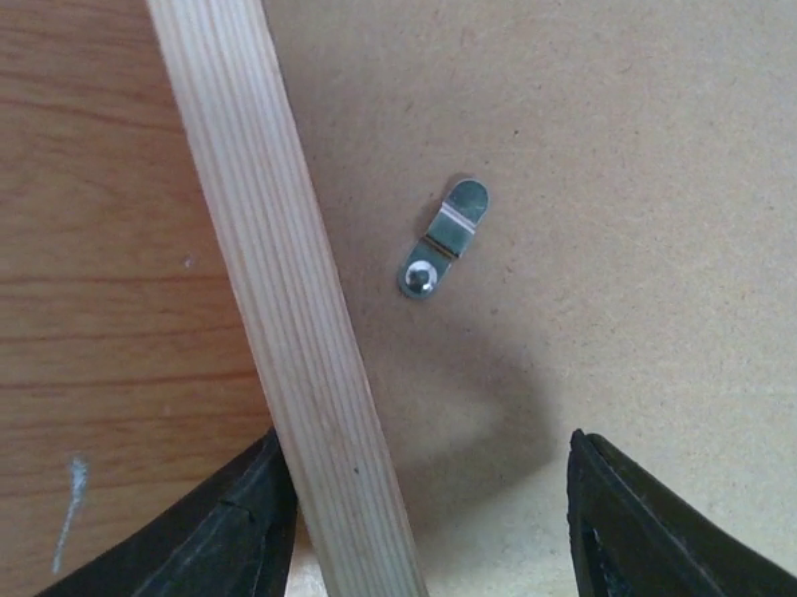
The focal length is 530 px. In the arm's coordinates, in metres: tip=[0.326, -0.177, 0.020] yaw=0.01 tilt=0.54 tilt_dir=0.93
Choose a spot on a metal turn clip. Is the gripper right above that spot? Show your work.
Metal turn clip: pixel (445, 238)
Going straight down, the gripper lands at: (416, 454)
Gap right in the image ≈ 0.005 m
Gap up in the image ≈ 0.042 m
Image right, in the arm's axes = (cos(yaw), sin(yaw)) = (cos(0.01), sin(0.01)) = (1.000, 0.010)
Image up, in the arm's axes = (-sin(yaw), cos(yaw)) = (-0.010, 1.000)
Move = gap right × image right + gap up × image up = 0.005 × (1.000, 0.010) + 0.042 × (-0.010, 1.000) = (0.005, 0.042) m
Target = tip + move = (0.326, -0.177) + (0.005, 0.042) = (0.331, -0.135) m
Distance to move = √(0.005² + 0.042²) = 0.042 m
Lined up (within 0.02 m)? 0.042 ≥ 0.02, so no
